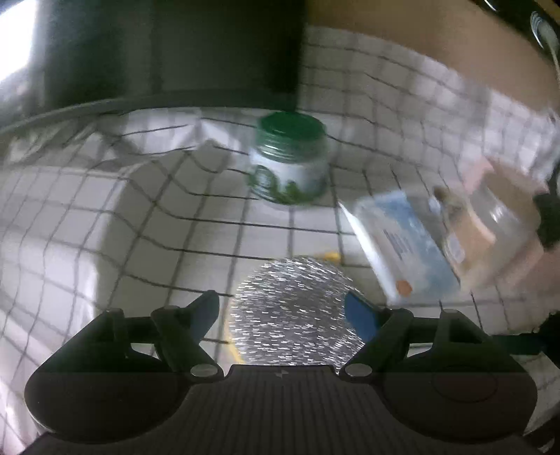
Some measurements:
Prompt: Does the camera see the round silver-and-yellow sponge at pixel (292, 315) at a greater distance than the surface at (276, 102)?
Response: no

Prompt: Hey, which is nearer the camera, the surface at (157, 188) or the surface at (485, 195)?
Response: the surface at (485, 195)

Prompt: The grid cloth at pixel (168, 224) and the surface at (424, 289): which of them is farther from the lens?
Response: the grid cloth at pixel (168, 224)

